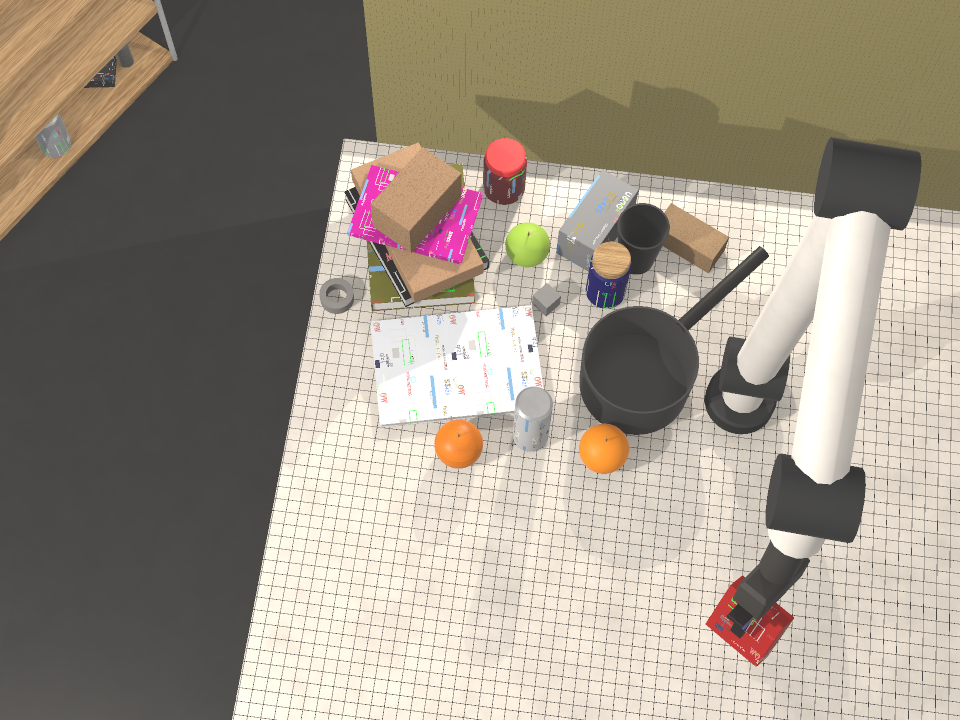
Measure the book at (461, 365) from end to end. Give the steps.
Real span ≈ 24.7 cm
Endpoints: (375, 374), (538, 358)
Span in the image = √((538 − 375)² + (374 − 358)²) = 164 px
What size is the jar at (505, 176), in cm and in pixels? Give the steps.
Real span ≈ 10.8 cm
Endpoints: (505, 138), (505, 204)
Span in the image = 204 − 138 = 66 px
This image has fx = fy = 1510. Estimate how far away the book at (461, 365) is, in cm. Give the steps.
Depth = focal length × real span ÷ span in the image = 1510 × 24.7 ÷ 164 = 227.4 cm
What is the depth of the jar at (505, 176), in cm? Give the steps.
Depth = focal length × real span ÷ span in the image = 1510 × 10.8 ÷ 66 = 247.1 cm
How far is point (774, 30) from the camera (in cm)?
246.0
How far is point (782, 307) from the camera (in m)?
1.806
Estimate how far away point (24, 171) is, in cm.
318.1
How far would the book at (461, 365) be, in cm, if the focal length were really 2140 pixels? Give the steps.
Depth = focal length × real span ÷ span in the image = 2140 × 24.7 ÷ 164 = 322.3 cm
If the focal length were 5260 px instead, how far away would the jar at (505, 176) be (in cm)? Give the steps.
Depth = focal length × real span ÷ span in the image = 5260 × 10.8 ÷ 66 = 860.7 cm
